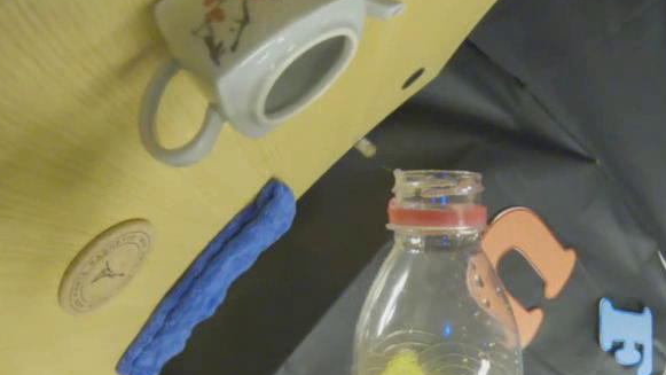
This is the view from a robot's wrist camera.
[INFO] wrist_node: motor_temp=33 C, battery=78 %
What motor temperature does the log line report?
33 C

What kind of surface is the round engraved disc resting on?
A light yellowish wooden surface.

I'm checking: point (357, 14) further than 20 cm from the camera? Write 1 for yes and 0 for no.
0

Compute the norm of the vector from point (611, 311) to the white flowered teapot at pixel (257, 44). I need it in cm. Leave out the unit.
128.0

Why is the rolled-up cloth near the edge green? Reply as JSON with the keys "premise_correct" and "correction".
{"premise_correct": false, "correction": "The cloth is blue, not green."}

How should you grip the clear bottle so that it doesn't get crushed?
Gently, with light pressure.

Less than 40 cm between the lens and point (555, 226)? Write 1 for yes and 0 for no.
0

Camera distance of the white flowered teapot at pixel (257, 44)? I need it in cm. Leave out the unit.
8.8

